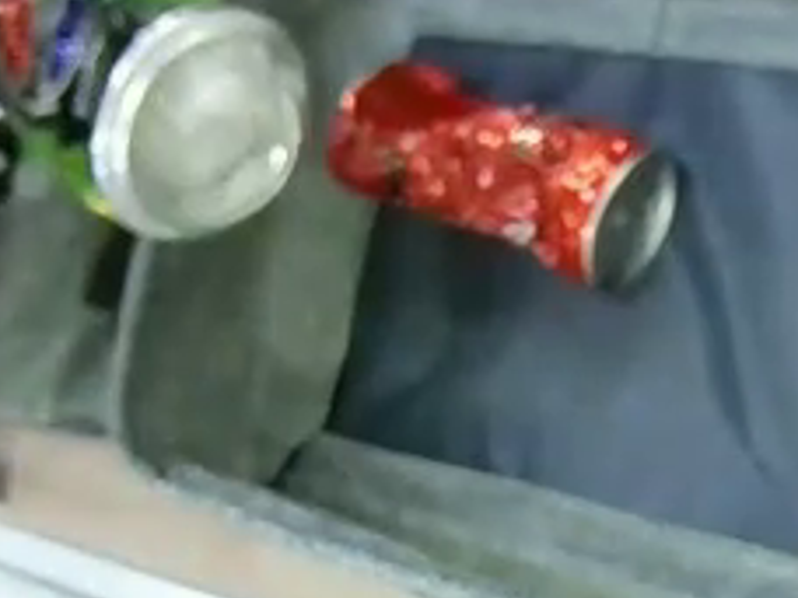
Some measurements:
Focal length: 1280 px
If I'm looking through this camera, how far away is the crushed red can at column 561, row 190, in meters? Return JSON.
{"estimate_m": 0.408}
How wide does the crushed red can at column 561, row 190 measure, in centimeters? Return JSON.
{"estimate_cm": 4.5}
